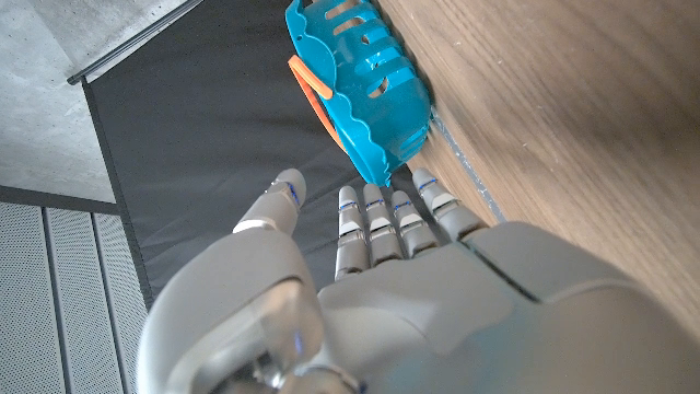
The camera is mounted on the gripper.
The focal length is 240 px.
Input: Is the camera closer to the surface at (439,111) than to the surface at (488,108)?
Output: No.
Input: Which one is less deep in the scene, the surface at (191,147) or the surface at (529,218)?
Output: surface at (529,218)
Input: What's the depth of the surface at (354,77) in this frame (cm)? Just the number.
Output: 24.7
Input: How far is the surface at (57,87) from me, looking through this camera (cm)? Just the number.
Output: 89.9
